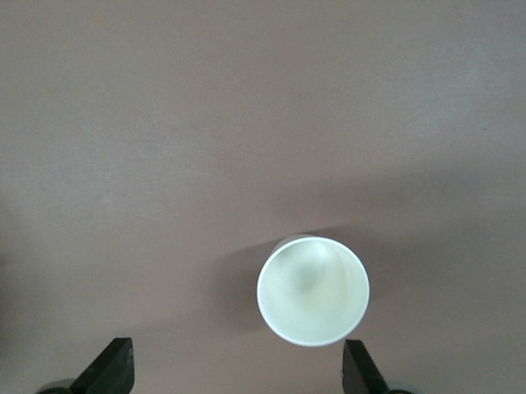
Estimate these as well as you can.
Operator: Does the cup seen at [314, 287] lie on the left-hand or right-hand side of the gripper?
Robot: Right.
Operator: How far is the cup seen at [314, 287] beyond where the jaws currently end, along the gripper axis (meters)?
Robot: 0.162 meters.
